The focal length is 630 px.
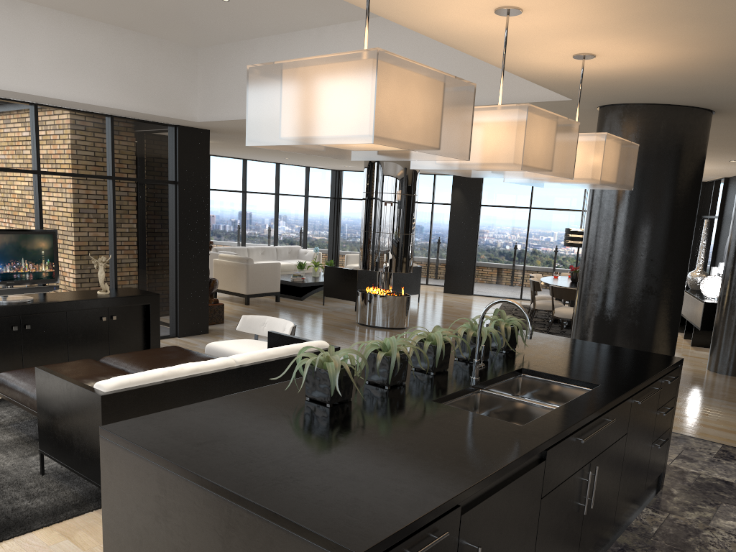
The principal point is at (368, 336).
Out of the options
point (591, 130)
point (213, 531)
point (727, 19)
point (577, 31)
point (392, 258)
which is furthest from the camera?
point (392, 258)

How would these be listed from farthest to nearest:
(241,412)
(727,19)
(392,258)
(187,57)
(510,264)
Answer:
(510,264) → (392,258) → (187,57) → (727,19) → (241,412)

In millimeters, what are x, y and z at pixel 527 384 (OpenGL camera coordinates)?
(855, -257, -3392)

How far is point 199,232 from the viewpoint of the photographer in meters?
8.49

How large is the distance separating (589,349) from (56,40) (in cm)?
575

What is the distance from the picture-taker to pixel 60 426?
392cm

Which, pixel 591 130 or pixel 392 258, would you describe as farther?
pixel 392 258

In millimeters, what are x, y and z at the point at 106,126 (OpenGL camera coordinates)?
(-3039, 2443, -7359)

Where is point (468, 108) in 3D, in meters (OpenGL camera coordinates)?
(0.34, 0.77, -2.15)

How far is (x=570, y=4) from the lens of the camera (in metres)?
2.64

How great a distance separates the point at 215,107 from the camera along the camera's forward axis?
7.31 metres

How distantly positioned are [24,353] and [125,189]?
7.86ft

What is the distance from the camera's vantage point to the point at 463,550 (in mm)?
1924

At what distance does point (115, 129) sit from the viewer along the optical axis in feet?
24.5

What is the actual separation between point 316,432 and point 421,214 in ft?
46.2

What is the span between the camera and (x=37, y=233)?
6.49m

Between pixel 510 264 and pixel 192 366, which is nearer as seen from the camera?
pixel 192 366

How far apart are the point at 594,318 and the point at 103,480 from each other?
13.3 ft

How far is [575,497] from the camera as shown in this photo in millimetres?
2680

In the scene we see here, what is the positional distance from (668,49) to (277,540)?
310 cm

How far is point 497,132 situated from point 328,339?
6.53m

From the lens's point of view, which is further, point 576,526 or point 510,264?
point 510,264

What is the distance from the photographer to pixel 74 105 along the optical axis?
21.9 ft
